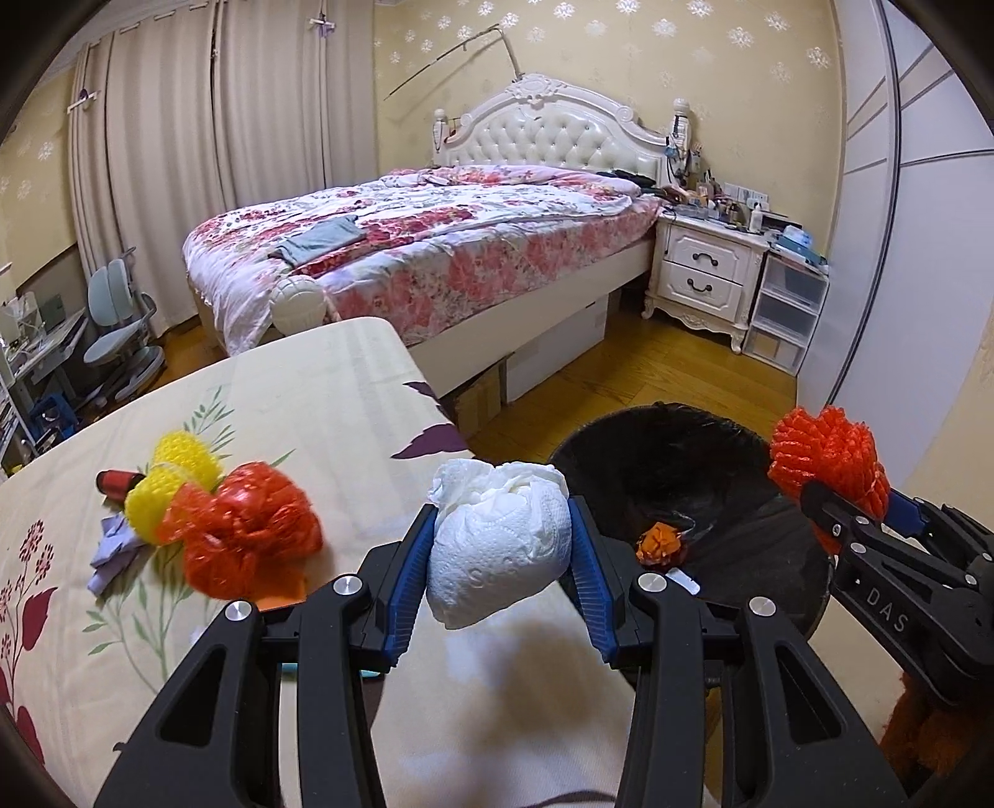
<question>Would the bin near <709, 460> be left of centre in a horizontally flipped copy of this image?
[1] yes
[2] no</question>
<answer>1</answer>
<question>Suppose you trimmed away the left half of the picture. Would most of the red bag near <246, 538> remain?
[1] no
[2] yes</question>
<answer>1</answer>
